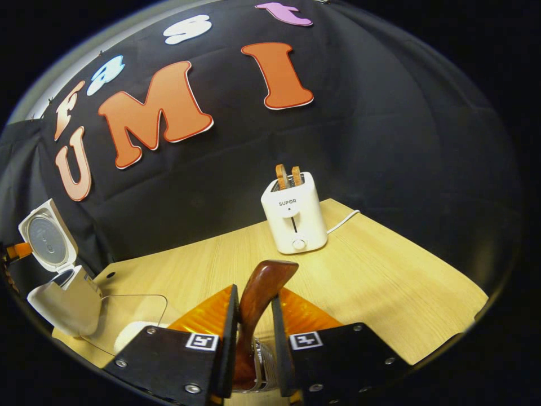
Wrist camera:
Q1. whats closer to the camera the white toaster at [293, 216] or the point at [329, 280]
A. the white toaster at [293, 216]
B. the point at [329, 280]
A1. B

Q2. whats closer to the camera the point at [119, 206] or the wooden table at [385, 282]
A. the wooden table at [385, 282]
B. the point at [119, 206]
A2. A

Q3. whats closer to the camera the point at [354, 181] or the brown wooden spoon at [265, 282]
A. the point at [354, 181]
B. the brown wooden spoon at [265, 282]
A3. B

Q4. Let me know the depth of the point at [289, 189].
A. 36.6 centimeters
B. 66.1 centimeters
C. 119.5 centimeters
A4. A

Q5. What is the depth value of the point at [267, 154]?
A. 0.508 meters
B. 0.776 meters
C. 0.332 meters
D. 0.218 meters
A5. A

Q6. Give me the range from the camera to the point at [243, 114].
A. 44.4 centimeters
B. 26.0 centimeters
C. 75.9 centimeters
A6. A

